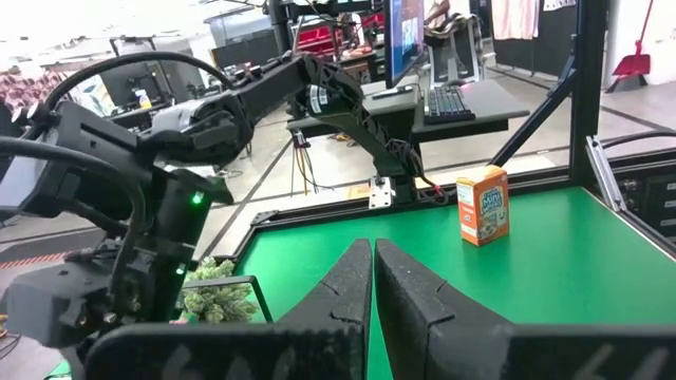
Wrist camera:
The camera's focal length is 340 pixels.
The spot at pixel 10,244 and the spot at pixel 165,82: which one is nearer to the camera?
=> the spot at pixel 10,244
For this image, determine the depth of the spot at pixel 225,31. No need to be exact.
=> 17 feet
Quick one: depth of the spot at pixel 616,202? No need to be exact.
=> 2 feet
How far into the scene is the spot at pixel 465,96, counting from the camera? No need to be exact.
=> 4 feet
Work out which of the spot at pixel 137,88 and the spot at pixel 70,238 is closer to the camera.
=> the spot at pixel 70,238
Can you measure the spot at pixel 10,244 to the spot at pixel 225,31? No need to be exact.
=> 13 feet
